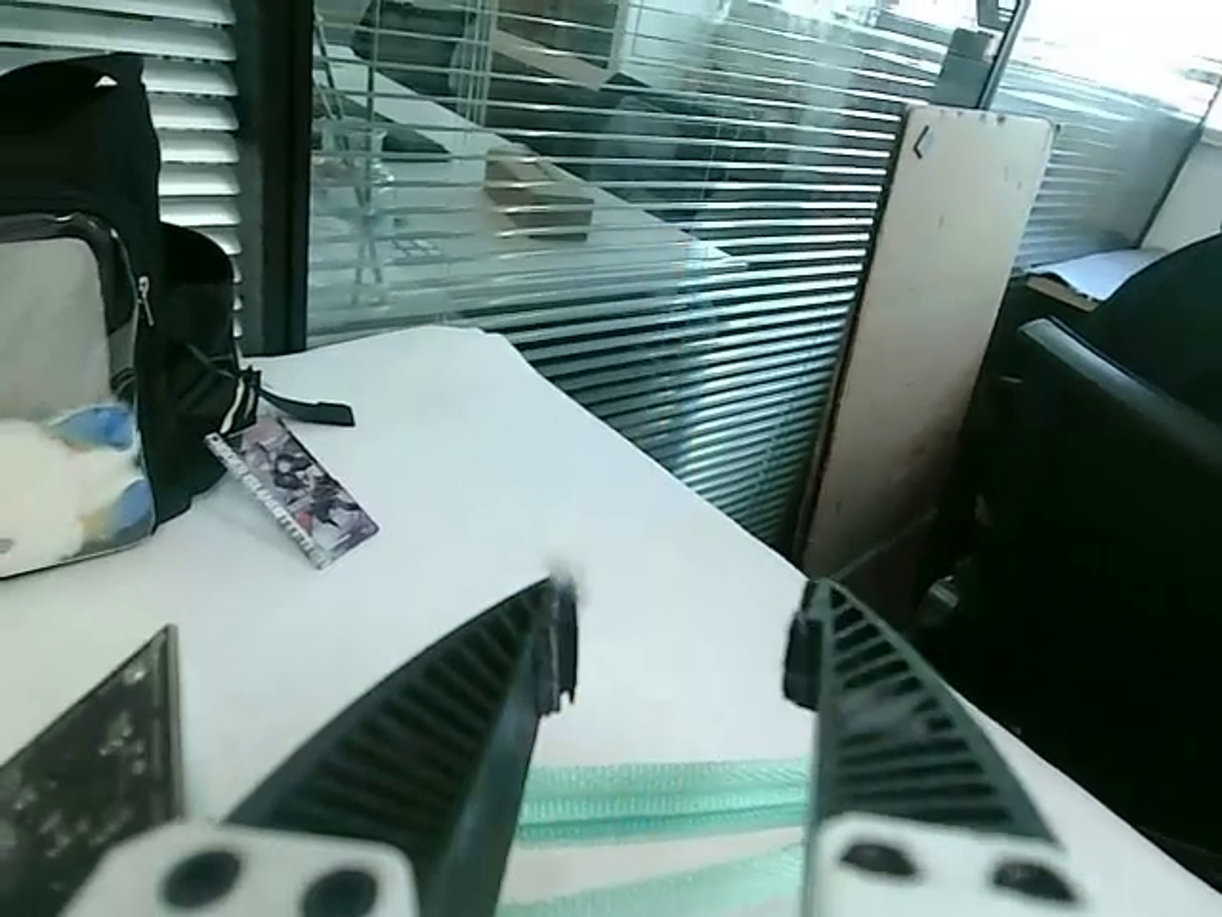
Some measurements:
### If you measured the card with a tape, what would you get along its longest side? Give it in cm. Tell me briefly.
9.4 cm.

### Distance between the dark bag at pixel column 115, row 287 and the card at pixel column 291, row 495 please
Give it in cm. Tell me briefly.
Looks like 14.5 cm.

